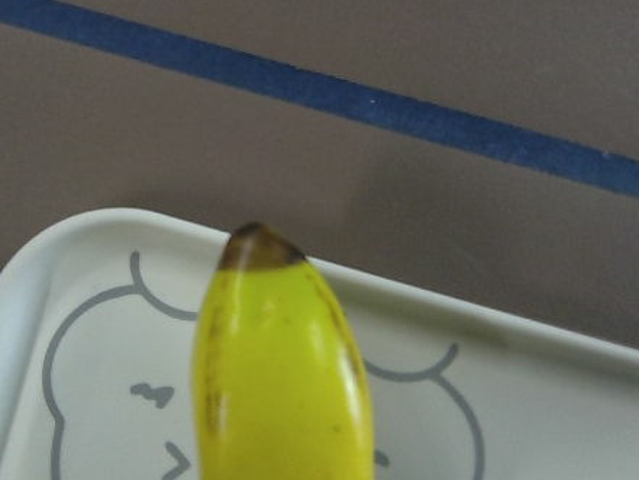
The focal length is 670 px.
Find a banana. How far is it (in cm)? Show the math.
Pixel: (281, 398)
Opposite edges: (193, 381), (362, 371)
Span in the image = sqrt((362 - 193)**2 + (381 - 371)**2) = 169 px
Real span ~ 3.1 cm
Depth = focal length * real span / span in the image = 670 * 3.1 / 169 = 12.3 cm
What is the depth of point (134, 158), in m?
0.178
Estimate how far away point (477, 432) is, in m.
0.168
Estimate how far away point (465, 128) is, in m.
0.176
